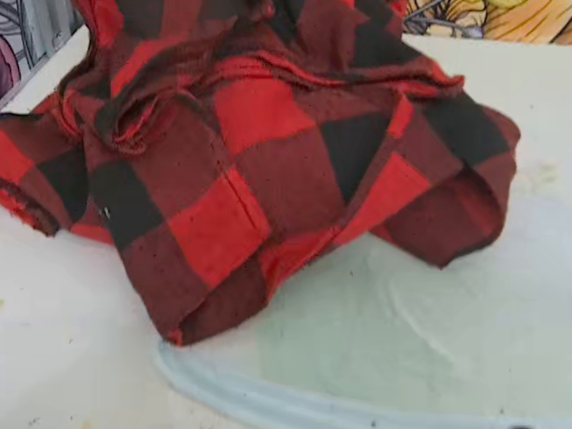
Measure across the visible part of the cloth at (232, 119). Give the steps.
Actual size ≈ 21.9 cm
Opposite edges: (73, 1), (410, 252)
Size in pixels = √((410 − 73)² + (252 − 1)²) = 420 px
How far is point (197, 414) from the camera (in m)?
0.218
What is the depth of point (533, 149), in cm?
32.8
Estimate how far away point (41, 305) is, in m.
0.264
